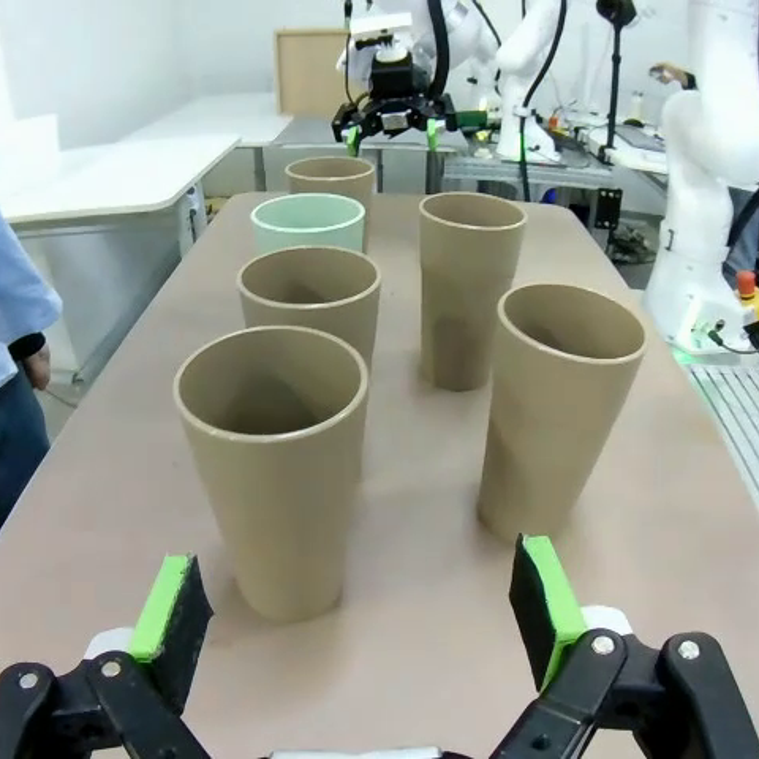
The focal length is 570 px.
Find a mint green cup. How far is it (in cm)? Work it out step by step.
Pixel: (310, 214)
Opposite edges: (253, 224), (364, 221)
Size in pixels = sqrt((364 - 253)^2 + (224 - 221)^2) = 111 px
Physical size: about 8.3 cm
Depth = focal length * physical size / size in pixels = 570 * 8.3 / 111 = 42.6 cm
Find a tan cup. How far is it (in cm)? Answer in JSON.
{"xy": [571, 415], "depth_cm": 28.1}
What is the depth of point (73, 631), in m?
0.322
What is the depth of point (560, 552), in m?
0.355
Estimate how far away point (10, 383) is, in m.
0.604
